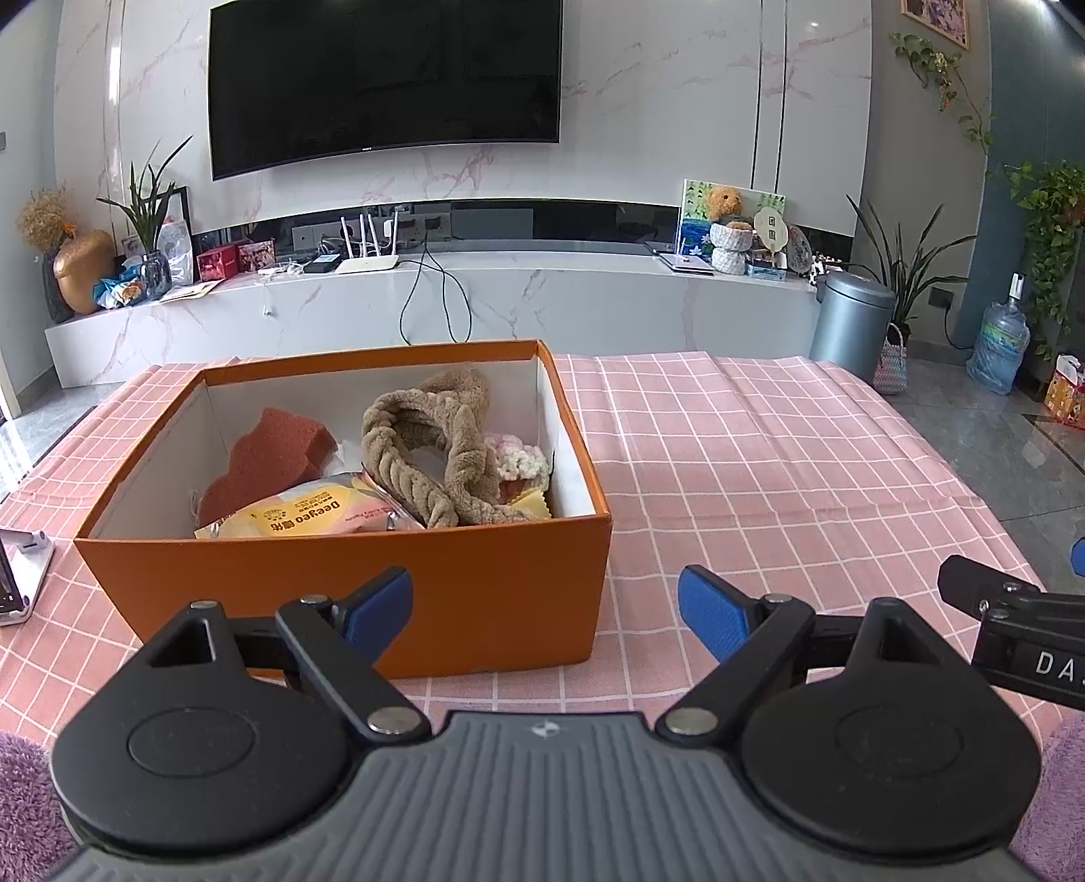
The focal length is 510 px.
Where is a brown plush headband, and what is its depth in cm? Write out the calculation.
Location: (435, 442)
Endpoints: (373, 480), (489, 443)
Span in pixels = sqrt((489 - 373)^2 + (480 - 443)^2) = 122 px
Actual span ≈ 8.4 cm
Distance = focal length * actual span / span in pixels = 510 * 8.4 / 122 = 35.1 cm
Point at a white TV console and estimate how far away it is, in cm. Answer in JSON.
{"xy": [542, 305], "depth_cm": 152.1}
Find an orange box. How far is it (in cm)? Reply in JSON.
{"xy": [475, 598], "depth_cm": 24.1}
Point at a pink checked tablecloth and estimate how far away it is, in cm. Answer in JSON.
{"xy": [746, 475], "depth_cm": 45.3}
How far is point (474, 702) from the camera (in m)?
0.266
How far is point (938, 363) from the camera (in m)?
1.885
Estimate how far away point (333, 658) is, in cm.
7.4
